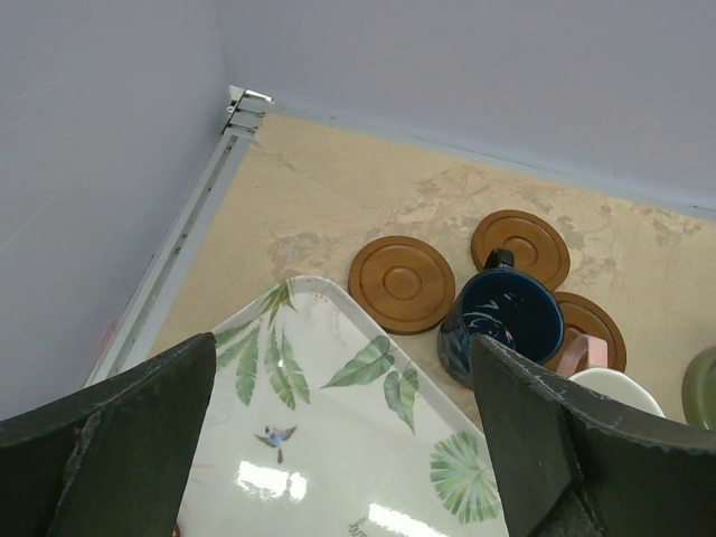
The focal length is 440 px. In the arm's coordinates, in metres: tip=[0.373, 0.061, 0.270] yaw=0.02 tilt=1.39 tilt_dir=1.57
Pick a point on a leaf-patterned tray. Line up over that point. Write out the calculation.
Leaf-patterned tray: at (329, 439)
Going straight down, the gripper lands at: (321, 456)
Offset right in the image ≈ 0.005 m
Offset up in the image ≈ 0.014 m
Image right, in the arm's axes = (cos(yaw), sin(yaw)) = (cos(0.02), sin(0.02)) = (1.000, 0.020)
Image up, in the arm's axes = (-sin(yaw), cos(yaw)) = (-0.020, 1.000)
Move = offset right × image right + offset up × image up = 0.005 × (1.000, 0.020) + 0.014 × (-0.020, 1.000) = (0.005, 0.014) m
Goal = tip + move = (0.373, 0.061) + (0.005, 0.014) = (0.378, 0.075) m
Length of the move = √(0.005² + 0.014²) = 0.015 m
Already lined up (within 0.02 m)? 0.015 < 0.02, so yes
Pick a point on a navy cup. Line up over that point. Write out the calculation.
Navy cup: at (503, 304)
Going straight down, the gripper lands at: (321, 456)
Offset right in the image ≈ 0.159 m
Offset up in the image ≈ 0.124 m
Image right, in the arm's axes = (cos(yaw), sin(yaw)) = (cos(0.02), sin(0.02)) = (1.000, 0.020)
Image up, in the arm's axes = (-sin(yaw), cos(yaw)) = (-0.020, 1.000)
Move = offset right × image right + offset up × image up = 0.159 × (1.000, 0.020) + 0.124 × (-0.020, 1.000) = (0.157, 0.127) m
Goal = tip + move = (0.373, 0.061) + (0.157, 0.127) = (0.530, 0.188) m
Length of the move = √(0.157² + 0.127²) = 0.202 m
Already lined up (within 0.02 m)? 0.202 ≥ 0.02, so no
